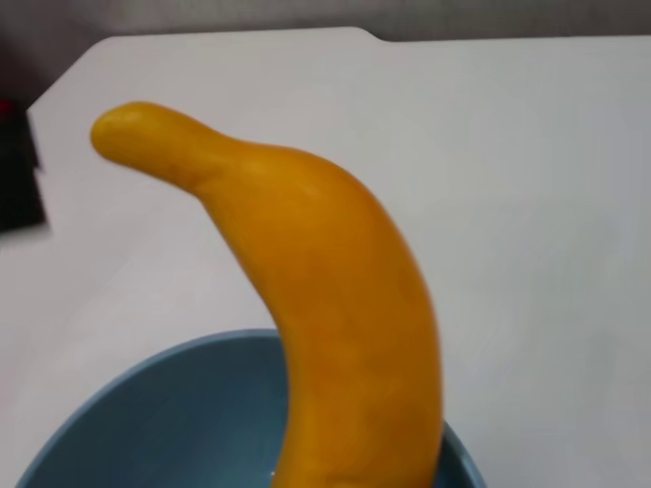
**Question:** So how much further back is the spot at (498, 127) than the spot at (597, 412), then (mm)? A rough figure will do.
**Answer:** About 126 mm further away.

**Question:** Find the depth of the spot at (440, 93). Report lengths in mm. A rough figure will do.
**Answer:** Roughly 443 mm from the viewpoint.

**Question:** does the spot at (58, 28) exceed 300 mm in distance from the camera
(Y/N)
**Answer:** Y

**Question:** how far is it the spot at (58, 28) to the spot at (597, 412)
Report lengths in mm. A rough figure will do.
**Answer:** ~717 mm

**Question:** Depth reading at the spot at (565, 278) (mm)? A rough figure will do.
**Answer:** It's about 316 mm away.

**Question:** Which is farther away in this picture, the spot at (498, 210) or the spot at (564, 333)?
**Answer:** The spot at (498, 210) is more distant.

**Question:** Report the point-to-point distance between the spot at (564, 333) and the spot at (440, 93). Report lengths in mm. A rough figure will do.
**Answer:** Estimated: 212 mm.

